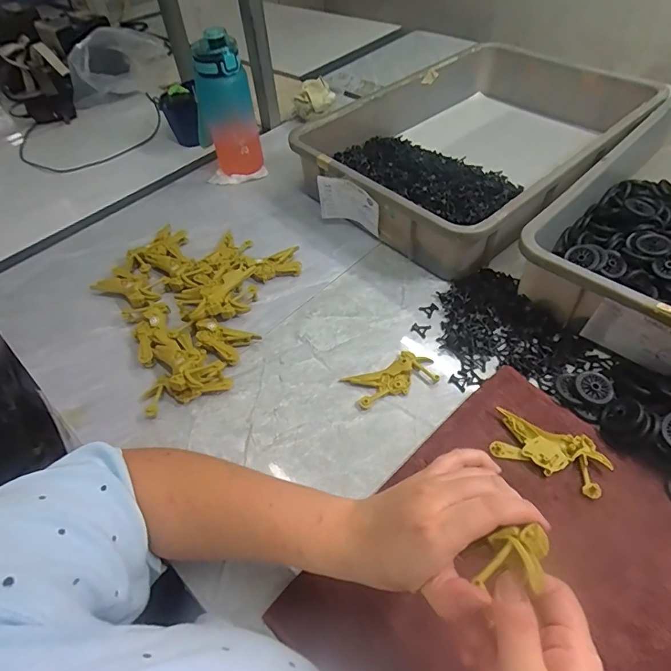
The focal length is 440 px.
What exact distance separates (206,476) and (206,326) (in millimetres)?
250

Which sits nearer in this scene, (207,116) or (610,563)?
(610,563)

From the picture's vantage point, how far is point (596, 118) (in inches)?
30.93

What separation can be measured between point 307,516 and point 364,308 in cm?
31.5

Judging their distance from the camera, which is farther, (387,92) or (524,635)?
(387,92)

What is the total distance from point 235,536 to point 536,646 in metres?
0.206

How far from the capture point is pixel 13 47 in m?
1.267

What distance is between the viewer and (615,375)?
480 millimetres

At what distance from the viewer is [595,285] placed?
0.458m

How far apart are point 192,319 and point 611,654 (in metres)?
0.513

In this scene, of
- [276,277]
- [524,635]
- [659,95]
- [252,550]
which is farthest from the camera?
[659,95]

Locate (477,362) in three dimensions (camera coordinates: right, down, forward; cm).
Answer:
(16.4, 3.1, 50.9)

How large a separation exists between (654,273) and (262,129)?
745 mm

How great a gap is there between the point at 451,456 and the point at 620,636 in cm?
18.8

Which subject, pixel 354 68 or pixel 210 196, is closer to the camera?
pixel 210 196

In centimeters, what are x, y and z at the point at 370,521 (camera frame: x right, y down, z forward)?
(2.4, 12.5, 29.7)

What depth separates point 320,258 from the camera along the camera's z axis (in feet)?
2.104

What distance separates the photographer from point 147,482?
1.138ft

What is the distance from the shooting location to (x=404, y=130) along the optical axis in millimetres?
836

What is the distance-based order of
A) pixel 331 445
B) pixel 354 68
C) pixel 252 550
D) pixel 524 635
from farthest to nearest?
pixel 354 68 → pixel 331 445 → pixel 252 550 → pixel 524 635

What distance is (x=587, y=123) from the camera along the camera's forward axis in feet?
2.655

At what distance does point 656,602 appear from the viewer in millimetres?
343

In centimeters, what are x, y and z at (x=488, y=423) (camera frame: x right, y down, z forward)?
(15.7, 9.0, 45.1)
